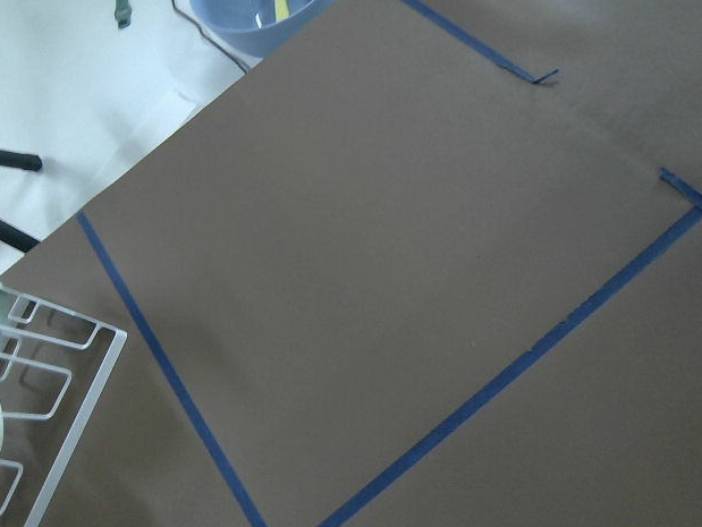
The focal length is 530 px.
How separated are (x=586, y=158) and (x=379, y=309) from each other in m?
0.20

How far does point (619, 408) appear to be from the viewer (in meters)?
0.35

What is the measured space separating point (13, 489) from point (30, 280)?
0.642ft

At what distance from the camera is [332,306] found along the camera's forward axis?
0.43 meters

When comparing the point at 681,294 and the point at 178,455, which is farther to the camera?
the point at 178,455

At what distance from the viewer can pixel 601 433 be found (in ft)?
1.13

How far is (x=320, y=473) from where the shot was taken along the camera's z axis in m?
0.38

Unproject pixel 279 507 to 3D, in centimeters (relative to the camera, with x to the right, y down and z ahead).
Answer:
(-5.2, 17.7, 38.1)

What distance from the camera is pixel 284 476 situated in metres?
0.39

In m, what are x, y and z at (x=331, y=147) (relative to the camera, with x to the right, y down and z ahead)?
(-0.018, -0.106, 0.484)

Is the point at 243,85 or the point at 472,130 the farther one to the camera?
the point at 243,85

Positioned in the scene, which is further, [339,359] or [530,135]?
[530,135]

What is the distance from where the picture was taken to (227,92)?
0.54m

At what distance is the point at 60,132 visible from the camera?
0.83 m

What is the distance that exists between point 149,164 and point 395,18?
285mm

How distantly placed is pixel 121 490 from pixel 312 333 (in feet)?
0.64

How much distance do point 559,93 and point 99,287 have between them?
44.6 cm

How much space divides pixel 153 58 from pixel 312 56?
42.2 cm

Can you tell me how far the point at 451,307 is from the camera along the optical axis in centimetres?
40.1

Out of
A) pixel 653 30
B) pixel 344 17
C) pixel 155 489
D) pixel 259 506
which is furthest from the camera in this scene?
pixel 344 17

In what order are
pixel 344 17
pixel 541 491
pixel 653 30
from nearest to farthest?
pixel 541 491 → pixel 653 30 → pixel 344 17

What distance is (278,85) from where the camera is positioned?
527mm

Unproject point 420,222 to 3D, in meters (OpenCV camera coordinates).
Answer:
(0.057, -0.034, 0.434)
